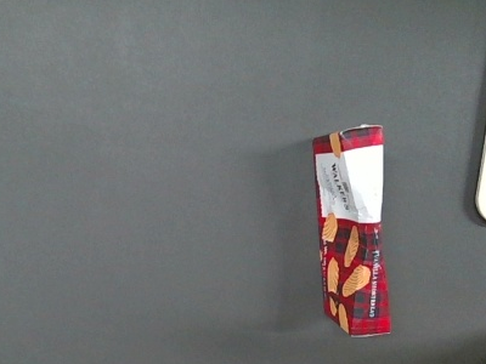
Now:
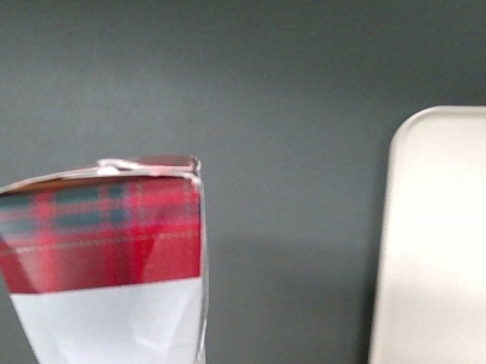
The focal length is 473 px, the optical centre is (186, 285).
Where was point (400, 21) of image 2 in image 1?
out of view
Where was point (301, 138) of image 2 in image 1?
[431, 2]
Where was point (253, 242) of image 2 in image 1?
[386, 94]
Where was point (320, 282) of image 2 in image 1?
[439, 127]
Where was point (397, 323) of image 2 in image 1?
out of view
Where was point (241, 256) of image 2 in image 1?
[375, 107]
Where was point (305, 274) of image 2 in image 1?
[427, 121]
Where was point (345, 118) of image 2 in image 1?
out of view
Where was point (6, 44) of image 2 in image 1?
out of view
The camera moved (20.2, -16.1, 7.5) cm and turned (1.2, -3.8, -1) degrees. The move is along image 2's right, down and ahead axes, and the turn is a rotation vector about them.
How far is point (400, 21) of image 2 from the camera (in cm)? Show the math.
In image 1: out of view, so can't triangulate
Depth ~ 39.9 cm
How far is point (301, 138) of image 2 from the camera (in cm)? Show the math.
In image 1: (431, 2)
Lens distortion: small
With the camera's turn undone = (431, 2) rotated by (-1.2, 3.8, 1) degrees = (474, 10)
Shift in x = 474 - 301 = 173 px
Pixels from centre = 474 - 186 = 288 px
Depth = (focal length * move right - pixels from centre * move ahead) / shift = (473 * 20.2 - 288 * 7.5) / 173 = (9554.6 - 2160) / 173 = 7394.6 / 173 = 42.7 cm
